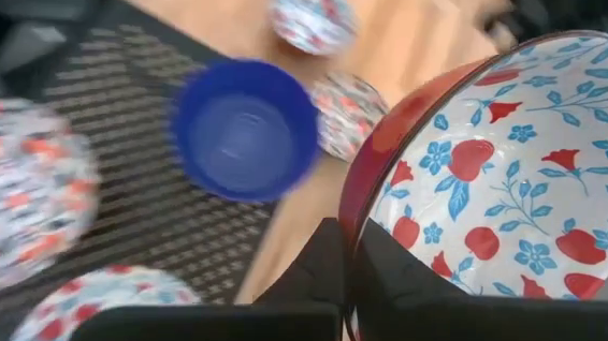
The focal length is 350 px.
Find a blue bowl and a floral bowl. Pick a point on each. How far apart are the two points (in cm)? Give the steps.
Blue bowl: pixel (244, 120), depth ≈ 31.7 cm
Floral bowl: pixel (509, 195), depth ≈ 15.8 cm
Difference in the image plane ≈ 16.3 cm
Depth difference = 31.7 − 15.8 = 15.9 cm
Distance = √(difference in the image plane² + depth difference²) = √(16.3² + 15.9²) = 22.8 cm
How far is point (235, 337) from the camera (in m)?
0.034
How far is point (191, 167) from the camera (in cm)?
26.0
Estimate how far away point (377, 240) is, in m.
0.085
